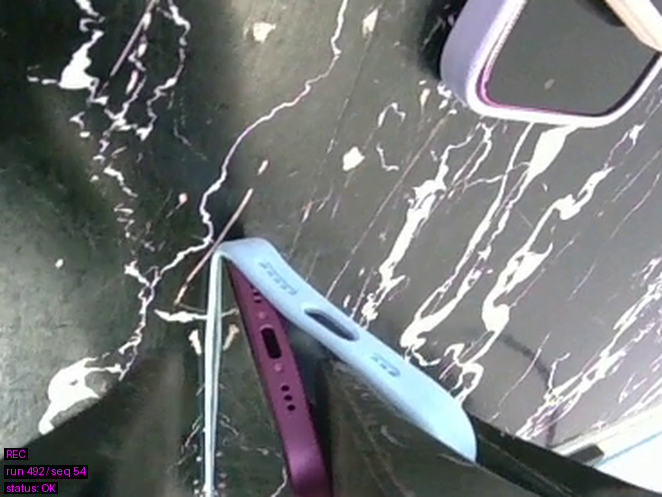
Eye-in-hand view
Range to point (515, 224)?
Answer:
9.8 in
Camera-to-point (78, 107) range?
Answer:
4.9 in
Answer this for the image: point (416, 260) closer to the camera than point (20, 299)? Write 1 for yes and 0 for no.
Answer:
0
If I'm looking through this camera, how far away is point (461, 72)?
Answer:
6.4 in
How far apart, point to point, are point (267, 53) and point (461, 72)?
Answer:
1.9 in
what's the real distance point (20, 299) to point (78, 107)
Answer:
1.8 in
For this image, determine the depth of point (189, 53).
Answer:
5.2 in
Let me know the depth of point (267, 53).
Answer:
5.6 in
